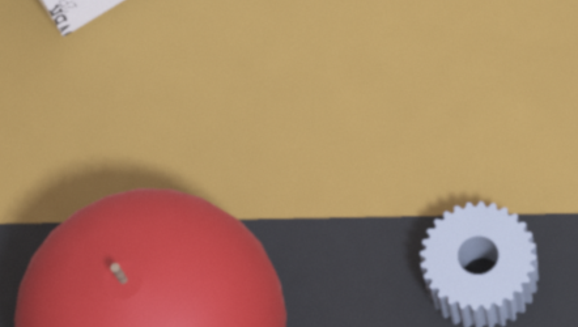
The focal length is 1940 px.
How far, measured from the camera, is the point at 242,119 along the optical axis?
0.66 metres

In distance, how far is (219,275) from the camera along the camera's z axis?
0.57 m

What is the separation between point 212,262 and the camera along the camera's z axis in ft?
1.86

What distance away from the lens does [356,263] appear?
636 millimetres

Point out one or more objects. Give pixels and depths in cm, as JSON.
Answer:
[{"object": "gear", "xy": [468, 245], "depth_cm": 61.8}]

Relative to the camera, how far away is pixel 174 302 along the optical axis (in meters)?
0.56

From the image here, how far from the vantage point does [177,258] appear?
0.56 meters
